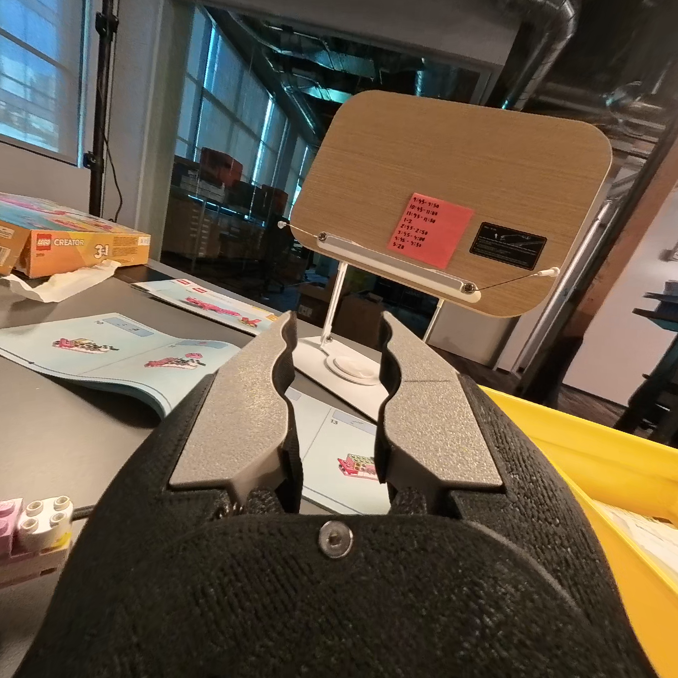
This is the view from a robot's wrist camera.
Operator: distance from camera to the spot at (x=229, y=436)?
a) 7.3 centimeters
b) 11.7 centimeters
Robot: a
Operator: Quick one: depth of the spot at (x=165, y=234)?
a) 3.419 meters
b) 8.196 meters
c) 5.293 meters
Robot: a
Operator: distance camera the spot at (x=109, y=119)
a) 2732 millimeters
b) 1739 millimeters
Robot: a
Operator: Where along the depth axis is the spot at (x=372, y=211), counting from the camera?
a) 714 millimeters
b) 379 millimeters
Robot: b
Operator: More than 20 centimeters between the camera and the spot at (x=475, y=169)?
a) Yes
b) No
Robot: a
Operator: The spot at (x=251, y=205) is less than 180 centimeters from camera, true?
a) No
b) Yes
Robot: a
